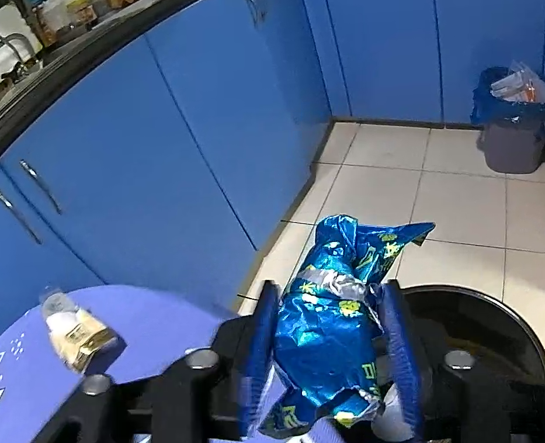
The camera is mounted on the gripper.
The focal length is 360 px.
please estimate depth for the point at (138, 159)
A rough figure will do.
I'd say 66 centimeters.
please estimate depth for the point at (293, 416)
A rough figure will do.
I'd say 8 centimeters.
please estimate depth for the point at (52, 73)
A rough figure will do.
I'd say 47 centimeters.
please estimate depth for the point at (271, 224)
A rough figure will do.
I'd say 112 centimeters.
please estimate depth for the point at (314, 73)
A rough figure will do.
I'd say 126 centimeters.
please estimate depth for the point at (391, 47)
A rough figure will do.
I'd say 110 centimeters.
